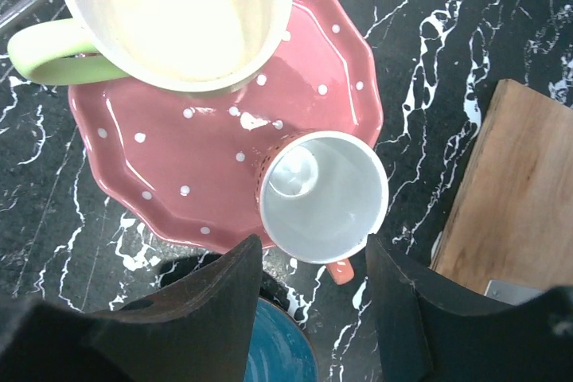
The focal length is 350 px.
> Identify which of the pink dotted plate at (163, 167) and the yellow-green mug at (180, 40) is farther from the gripper's fingertips.
The pink dotted plate
> With the camera as the reference point, is the yellow-green mug at (180, 40) closer or farther than the wooden board at (554, 191)?
Closer
> To back off from the wooden board at (554, 191), should the gripper slide right or left?
Left
